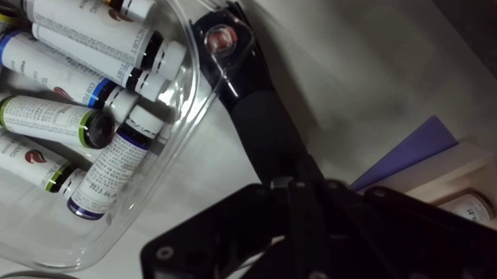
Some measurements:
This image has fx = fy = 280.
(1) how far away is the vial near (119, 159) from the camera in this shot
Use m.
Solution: Along the camera's viewing axis, the vial near (119, 159) is 0.183 metres out.
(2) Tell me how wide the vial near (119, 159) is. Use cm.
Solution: The width across the vial near (119, 159) works out to 2.3 centimetres.
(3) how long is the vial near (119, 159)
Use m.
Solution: The estimate for the length of the vial near (119, 159) is 0.080 metres.
